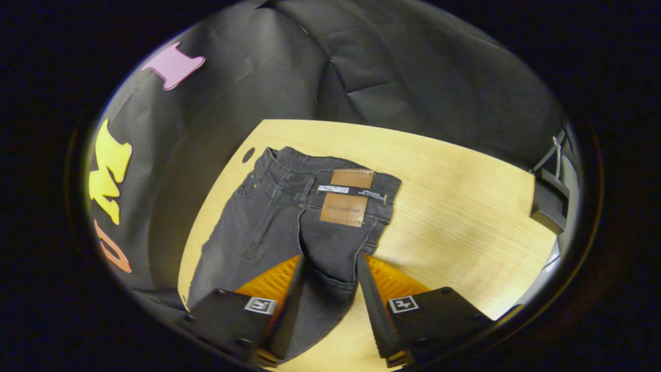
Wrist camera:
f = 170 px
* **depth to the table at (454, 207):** 12.5 cm
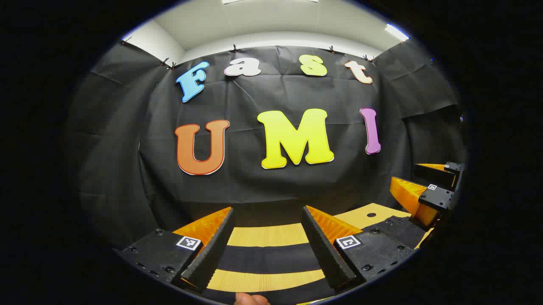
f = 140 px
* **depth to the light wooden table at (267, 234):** 47.0 cm
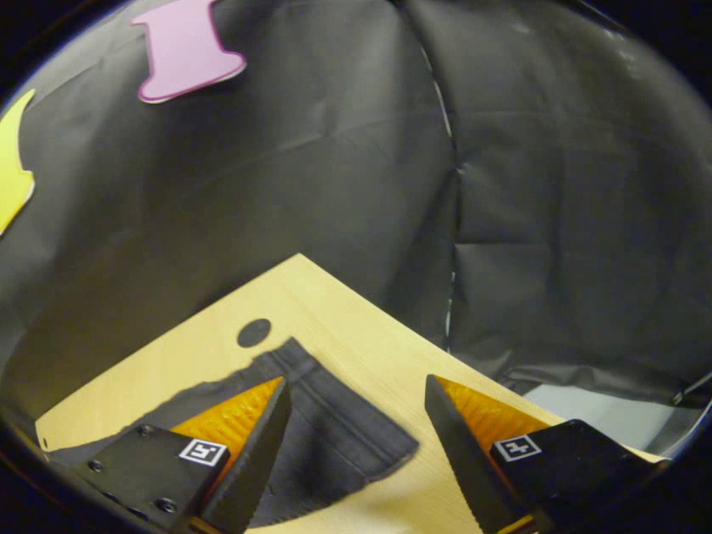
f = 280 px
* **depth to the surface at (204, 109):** 28.7 cm
